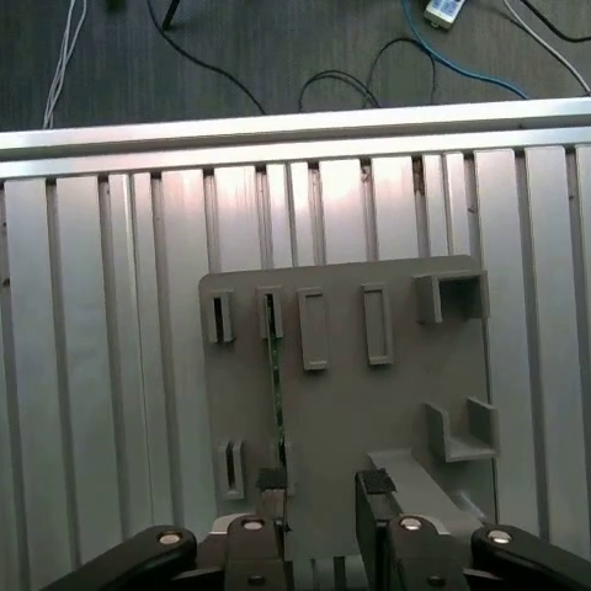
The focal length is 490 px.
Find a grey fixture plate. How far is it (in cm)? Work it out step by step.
Position in the image: (368, 350)
Endpoints: (210, 420), (487, 399)
Span in the image = √((487 - 210)² + (420 - 399)²) = 278 px
True span ≈ 20.7 cm
Distance = focal length × true span / span in the image = 490 × 20.7 / 278 = 36.5 cm
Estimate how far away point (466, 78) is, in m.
1.217
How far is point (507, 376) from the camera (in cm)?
37.0
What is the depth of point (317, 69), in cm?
120.4
